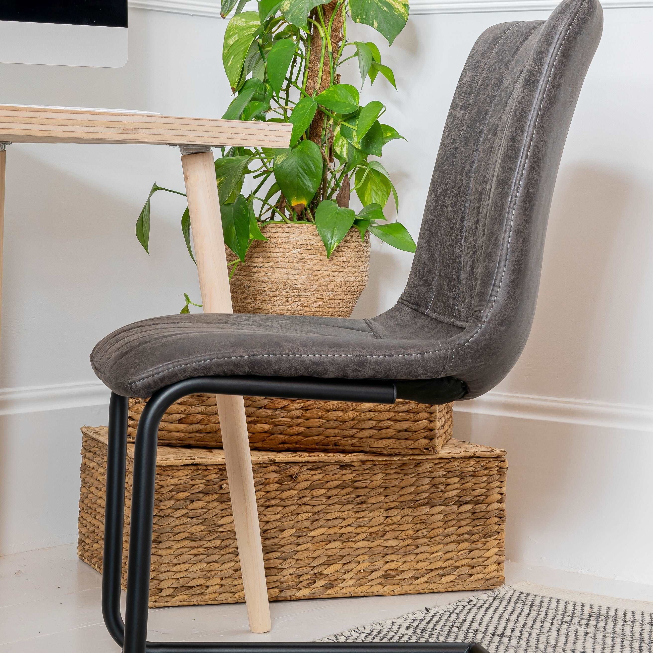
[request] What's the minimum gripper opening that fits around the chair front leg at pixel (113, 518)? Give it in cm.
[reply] 2
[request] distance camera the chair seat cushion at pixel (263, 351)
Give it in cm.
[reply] 128
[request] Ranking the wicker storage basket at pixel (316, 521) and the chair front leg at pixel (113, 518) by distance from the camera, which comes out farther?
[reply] wicker storage basket
